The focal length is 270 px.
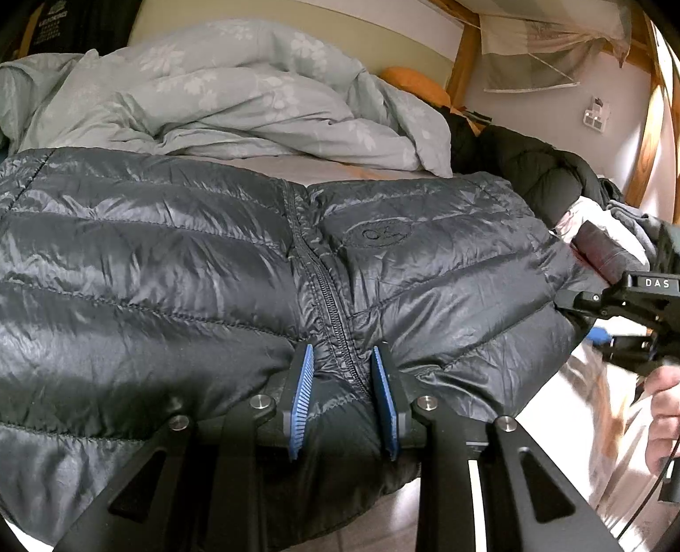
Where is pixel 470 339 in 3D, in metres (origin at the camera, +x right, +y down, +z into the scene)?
(0.070, 0.033, 0.129)

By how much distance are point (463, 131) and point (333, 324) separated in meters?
1.031

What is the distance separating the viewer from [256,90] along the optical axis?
0.377 metres

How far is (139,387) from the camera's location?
3.02 inches

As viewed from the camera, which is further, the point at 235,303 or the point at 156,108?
the point at 156,108

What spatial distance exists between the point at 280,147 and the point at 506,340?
0.488 meters

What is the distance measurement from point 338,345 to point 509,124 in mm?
1290

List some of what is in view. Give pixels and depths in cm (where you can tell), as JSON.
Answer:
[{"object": "black coat", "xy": [538, 169], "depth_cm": 61.1}, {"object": "crumpled pale floral duvet", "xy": [234, 98], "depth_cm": 37.3}, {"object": "wooden bed post", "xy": [466, 63]}]

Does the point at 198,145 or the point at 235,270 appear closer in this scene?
the point at 235,270

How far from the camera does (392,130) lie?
613mm

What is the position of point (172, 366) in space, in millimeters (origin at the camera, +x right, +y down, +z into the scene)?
(-66, 36, 88)

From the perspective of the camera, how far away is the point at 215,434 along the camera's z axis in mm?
64

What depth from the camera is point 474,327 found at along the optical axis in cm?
13.3

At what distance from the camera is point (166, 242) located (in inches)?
4.66

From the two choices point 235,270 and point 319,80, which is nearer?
point 235,270

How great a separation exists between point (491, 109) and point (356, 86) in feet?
2.556

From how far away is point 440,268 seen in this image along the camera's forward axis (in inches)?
6.02

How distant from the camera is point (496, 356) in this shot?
0.408 ft
